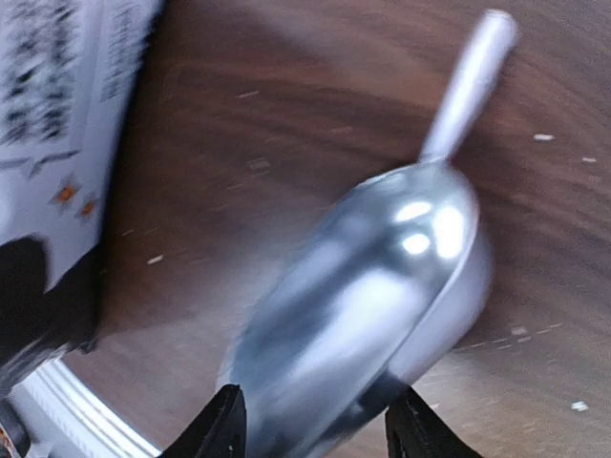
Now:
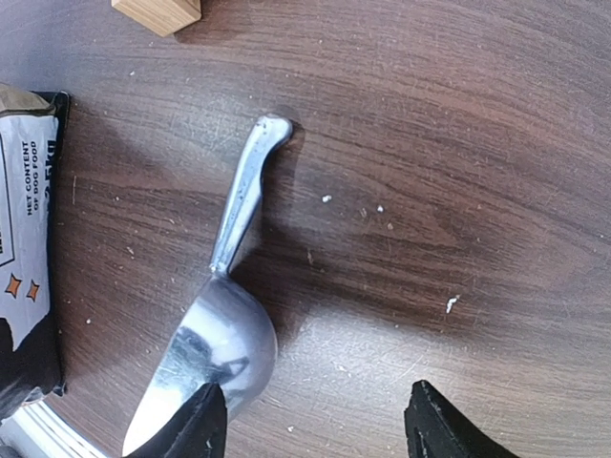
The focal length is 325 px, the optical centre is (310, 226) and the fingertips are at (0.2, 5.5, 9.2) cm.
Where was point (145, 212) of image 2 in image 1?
[296, 114]
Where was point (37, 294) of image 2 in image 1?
[91, 215]
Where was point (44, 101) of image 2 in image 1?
out of view
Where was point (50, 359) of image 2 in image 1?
[85, 307]
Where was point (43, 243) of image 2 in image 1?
[114, 145]
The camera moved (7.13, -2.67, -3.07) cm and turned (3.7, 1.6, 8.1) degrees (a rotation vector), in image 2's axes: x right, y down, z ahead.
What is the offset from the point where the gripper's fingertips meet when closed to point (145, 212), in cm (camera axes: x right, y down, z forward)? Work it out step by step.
Same point in image 1: (296, 114)
Lens distortion: too large to triangulate
Depth by eye ≈ 15.3 cm
Right of the camera ≈ -8.5 cm
Down from the camera ≈ -0.8 cm
Offset = (right, down, depth) - fingertips = (-8.5, -0.8, 15.3) - (0.2, 5.5, 9.2) = (-8.7, -6.3, 6.1) cm
Between the fingers? no
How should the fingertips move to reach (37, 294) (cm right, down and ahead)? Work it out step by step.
Same point in image 1: (91, 215)
Lens distortion: too large to triangulate
Depth by eye ≈ 15.5 cm
Right of the camera ≈ -17.7 cm
Down from the camera ≈ 4.4 cm
Offset = (right, down, depth) - fingertips = (-17.7, 4.4, 15.5) - (0.2, 5.5, 9.2) = (-17.9, -1.1, 6.3) cm
Between the fingers? no
